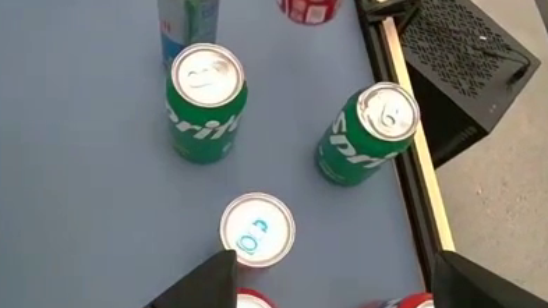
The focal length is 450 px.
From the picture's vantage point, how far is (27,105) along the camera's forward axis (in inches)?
17.53

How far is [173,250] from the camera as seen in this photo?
41.7 cm

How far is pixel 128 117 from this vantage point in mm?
459

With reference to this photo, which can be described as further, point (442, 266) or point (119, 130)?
point (119, 130)

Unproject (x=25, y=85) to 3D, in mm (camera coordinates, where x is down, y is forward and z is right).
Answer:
(-64, 452, -238)

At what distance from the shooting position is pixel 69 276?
393 millimetres

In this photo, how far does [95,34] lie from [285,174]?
0.243 m

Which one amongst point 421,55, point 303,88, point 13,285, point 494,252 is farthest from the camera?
point 494,252

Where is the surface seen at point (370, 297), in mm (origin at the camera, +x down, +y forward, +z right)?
(140, 427, 94)

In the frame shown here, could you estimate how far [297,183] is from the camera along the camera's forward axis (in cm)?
46.4

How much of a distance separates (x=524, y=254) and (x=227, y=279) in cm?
157.9

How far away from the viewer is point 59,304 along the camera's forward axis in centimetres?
38.3

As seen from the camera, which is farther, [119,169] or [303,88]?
[303,88]

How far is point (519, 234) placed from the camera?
4.685 feet

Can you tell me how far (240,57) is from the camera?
0.509 m

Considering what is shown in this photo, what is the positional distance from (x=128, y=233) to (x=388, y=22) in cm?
38.4

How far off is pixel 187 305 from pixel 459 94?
0.906m

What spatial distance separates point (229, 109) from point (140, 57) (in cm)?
17.7

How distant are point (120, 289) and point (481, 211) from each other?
1321 millimetres

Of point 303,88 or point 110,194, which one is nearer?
point 110,194

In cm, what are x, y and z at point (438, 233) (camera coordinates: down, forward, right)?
(8.1, 44.9, 16.8)

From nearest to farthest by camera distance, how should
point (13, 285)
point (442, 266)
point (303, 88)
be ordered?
point (442, 266) < point (13, 285) < point (303, 88)

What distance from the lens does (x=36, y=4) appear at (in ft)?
1.592
